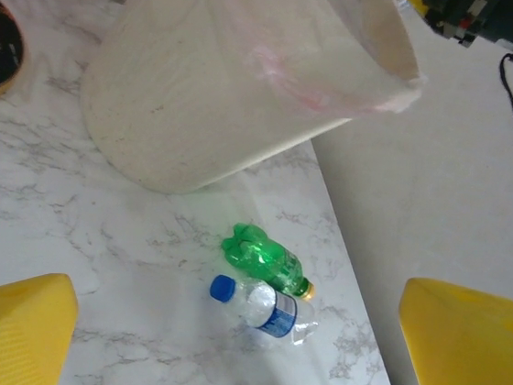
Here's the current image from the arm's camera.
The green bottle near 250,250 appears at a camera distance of 46 centimetres.
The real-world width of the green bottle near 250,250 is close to 5 centimetres.
